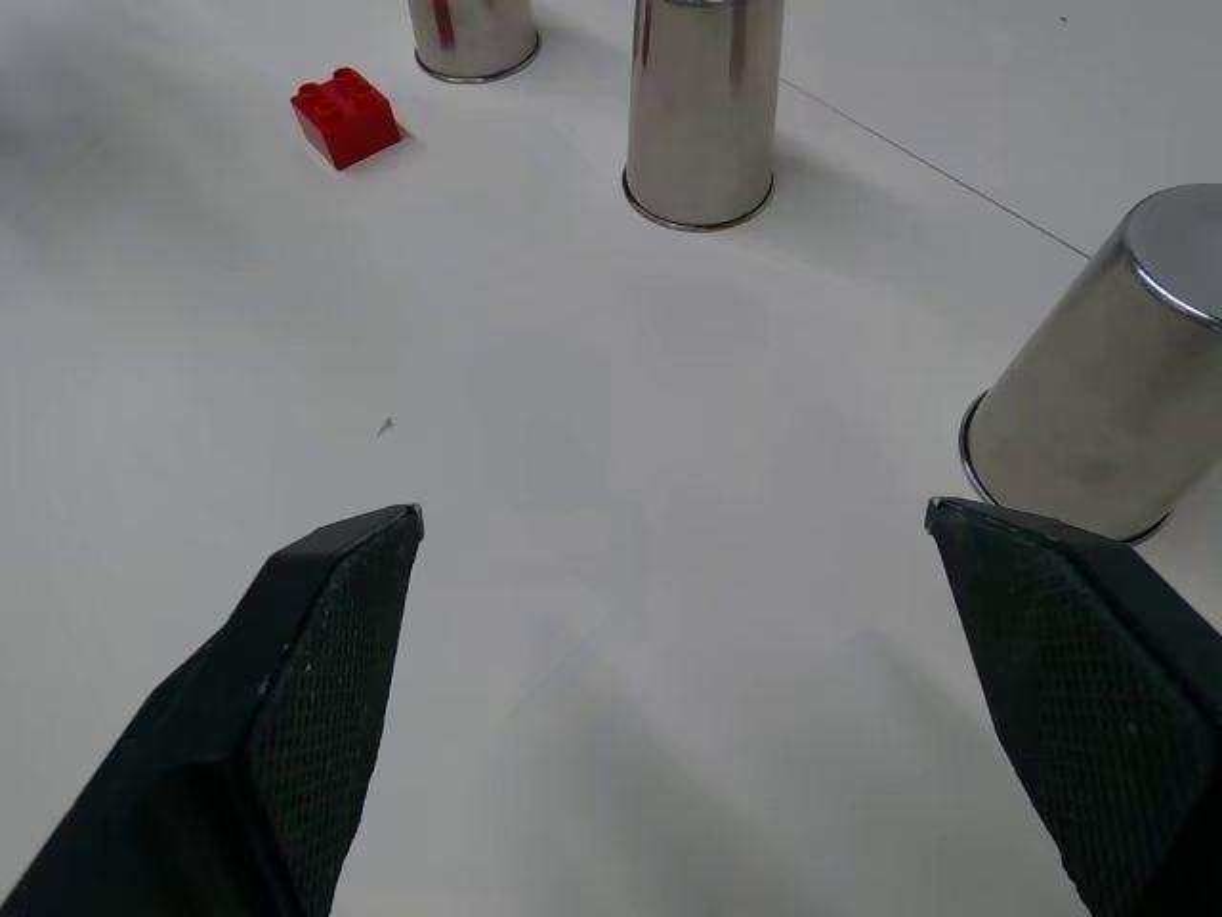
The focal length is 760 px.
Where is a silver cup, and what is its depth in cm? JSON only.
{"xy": [707, 56], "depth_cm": 24.5}
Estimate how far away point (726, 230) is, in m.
0.291
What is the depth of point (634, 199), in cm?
29.9
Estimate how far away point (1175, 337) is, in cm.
16.4
